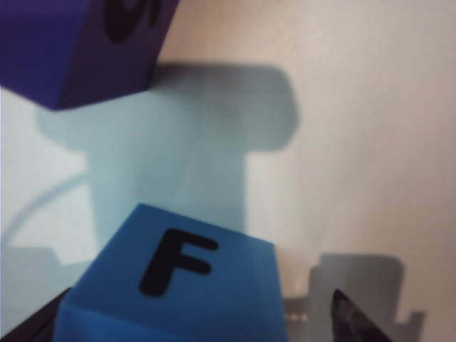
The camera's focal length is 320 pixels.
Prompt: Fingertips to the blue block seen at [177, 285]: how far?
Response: 1.7 centimetres

